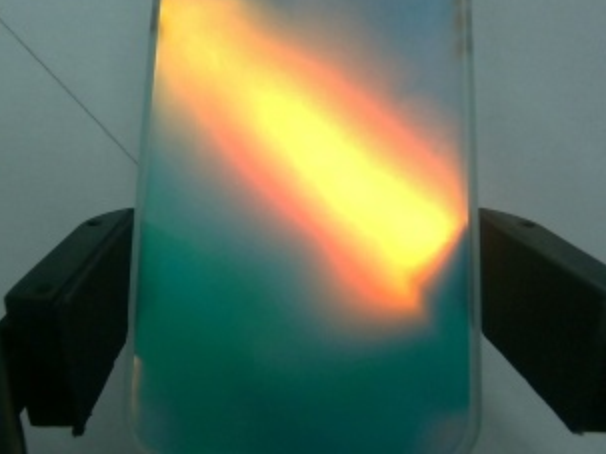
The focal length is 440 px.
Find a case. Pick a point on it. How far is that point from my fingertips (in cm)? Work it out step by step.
Where the fingertips would meet: pixel (295, 239), depth ~ 11.2 cm
Case: pixel (303, 175), depth ~ 8.2 cm
Ahead = object depth - fingertip depth = 8.2 - 11.2 = -3.0 cm
Right of the fingertips ~ -0.1 cm
Down from the fingertips ~ -1.4 cm
Distance = sqrt(ahead**2 + right**2 + down**2) = sqrt((-3.0)**2 + (-0.1)**2 + (-1.4)**2) = 3.3 cm
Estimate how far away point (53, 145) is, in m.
0.136
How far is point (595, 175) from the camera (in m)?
0.126
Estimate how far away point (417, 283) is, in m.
0.080
